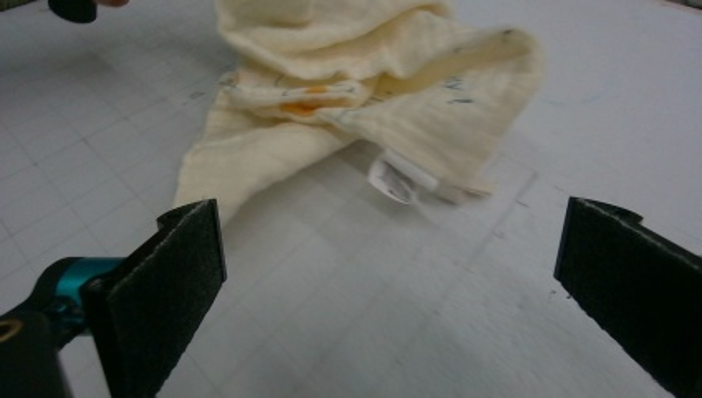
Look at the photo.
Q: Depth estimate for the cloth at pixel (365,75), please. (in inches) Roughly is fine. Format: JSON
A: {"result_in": 7}
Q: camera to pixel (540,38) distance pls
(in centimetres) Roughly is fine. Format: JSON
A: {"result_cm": 26}
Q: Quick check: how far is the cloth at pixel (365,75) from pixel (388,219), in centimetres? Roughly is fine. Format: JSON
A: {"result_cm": 8}
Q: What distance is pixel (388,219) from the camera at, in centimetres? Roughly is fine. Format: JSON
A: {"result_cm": 16}
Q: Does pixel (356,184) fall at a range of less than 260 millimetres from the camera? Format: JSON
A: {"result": true}
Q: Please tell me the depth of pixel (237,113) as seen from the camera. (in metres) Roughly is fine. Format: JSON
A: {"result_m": 0.19}
